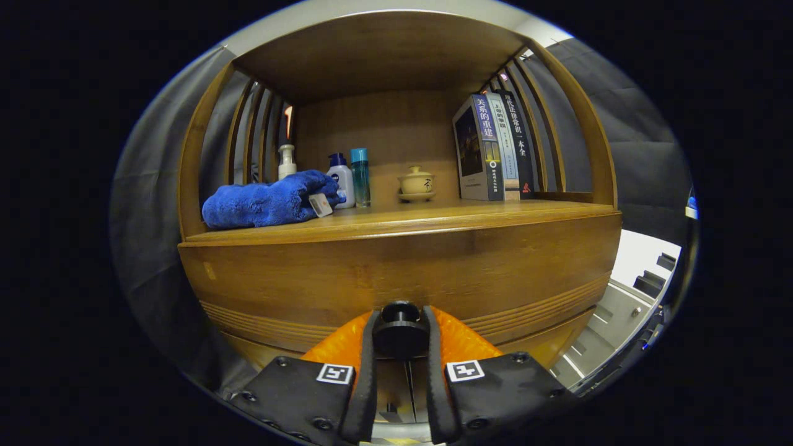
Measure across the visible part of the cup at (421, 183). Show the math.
Actual size ≈ 7.5 cm
Endpoints: (399, 183), (434, 183)
Size in pixels = 434 - 399 = 35 px
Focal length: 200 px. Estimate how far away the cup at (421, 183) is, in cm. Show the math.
Distance from the camera = focal length * actual size / size in pixels = 200 * 7.5 / 35 = 42.9 cm
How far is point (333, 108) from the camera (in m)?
0.449
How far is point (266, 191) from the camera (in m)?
0.182
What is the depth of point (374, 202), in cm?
51.0
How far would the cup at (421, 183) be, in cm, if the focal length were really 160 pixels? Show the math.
Distance from the camera = focal length * actual size / size in pixels = 160 * 7.5 / 35 = 34.3 cm
